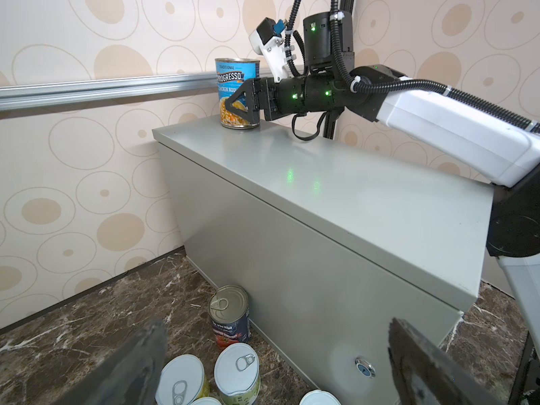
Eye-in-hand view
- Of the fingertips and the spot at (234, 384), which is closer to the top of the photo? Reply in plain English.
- The fingertips are nearer the top of the photo than the spot at (234, 384).
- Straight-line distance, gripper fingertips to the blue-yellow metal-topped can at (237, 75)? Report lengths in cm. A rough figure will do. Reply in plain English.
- Measured at the fingertips, my distance to the blue-yellow metal-topped can at (237, 75) is 41 cm.
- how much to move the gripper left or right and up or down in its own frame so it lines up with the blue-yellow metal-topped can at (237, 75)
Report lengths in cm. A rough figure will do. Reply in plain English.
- The sideways and vertical offset from the gripper's axis to the blue-yellow metal-topped can at (237, 75) is 7 cm left and 9 cm up.
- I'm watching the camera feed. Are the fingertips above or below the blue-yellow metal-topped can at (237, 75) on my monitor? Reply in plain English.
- In the photo, the fingertips are below the blue-yellow metal-topped can at (237, 75).
